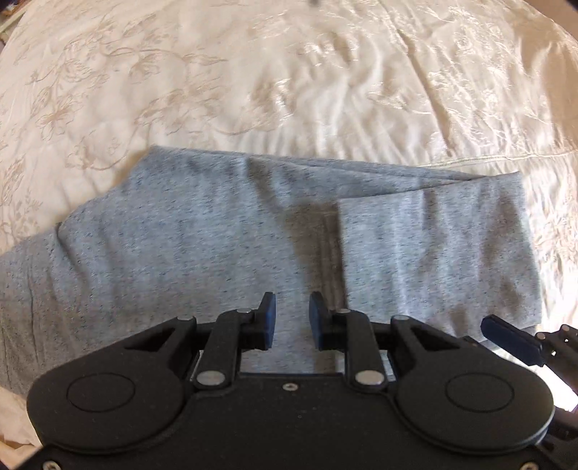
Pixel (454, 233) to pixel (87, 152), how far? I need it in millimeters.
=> 359 millimeters.
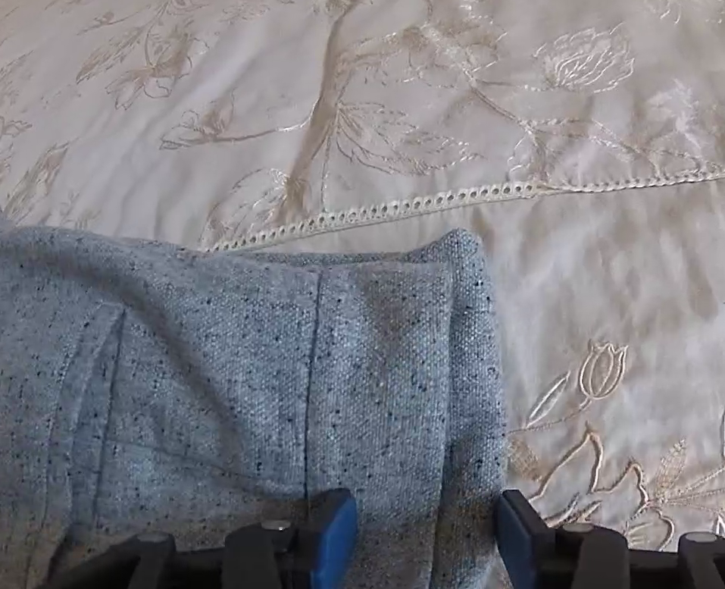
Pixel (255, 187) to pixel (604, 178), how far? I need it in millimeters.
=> 150 millimeters.
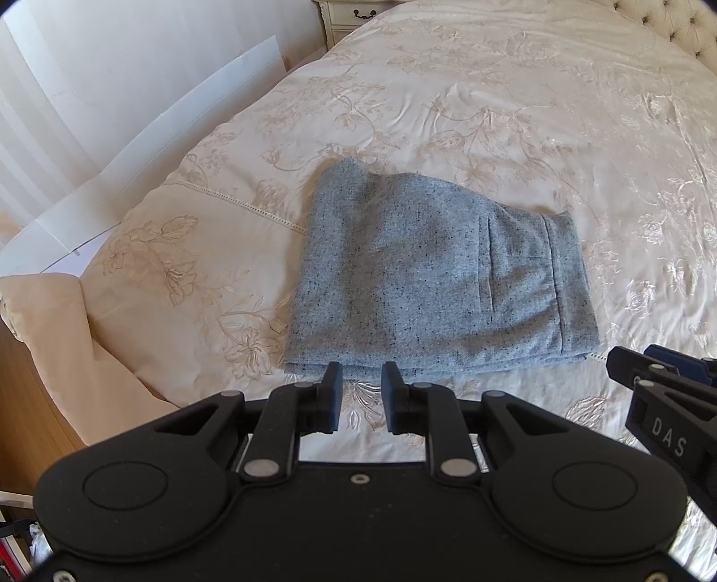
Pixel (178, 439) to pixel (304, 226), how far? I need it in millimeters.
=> 331 millimeters.
